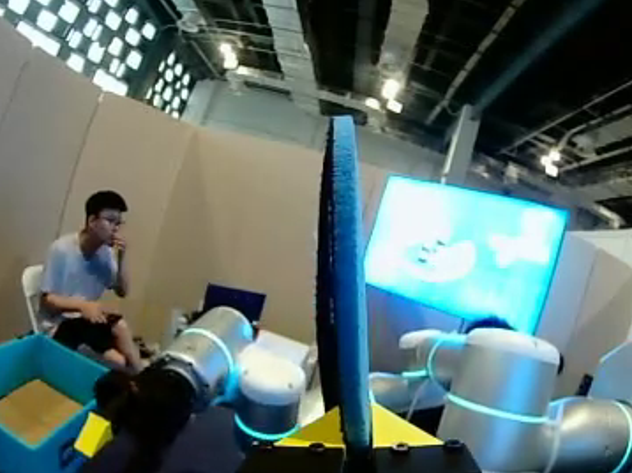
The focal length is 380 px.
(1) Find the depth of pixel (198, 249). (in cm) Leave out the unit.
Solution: 269
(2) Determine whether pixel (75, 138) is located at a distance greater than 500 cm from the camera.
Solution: No
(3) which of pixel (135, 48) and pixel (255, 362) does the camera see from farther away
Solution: pixel (135, 48)
